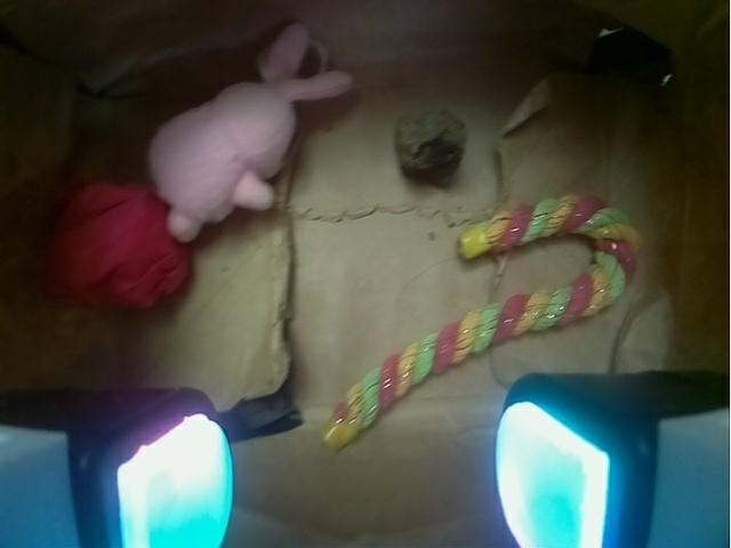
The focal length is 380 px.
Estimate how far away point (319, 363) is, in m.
0.187
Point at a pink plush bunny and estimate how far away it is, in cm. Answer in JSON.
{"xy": [223, 143], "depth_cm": 15.1}
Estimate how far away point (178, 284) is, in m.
0.179
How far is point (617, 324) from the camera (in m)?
0.178
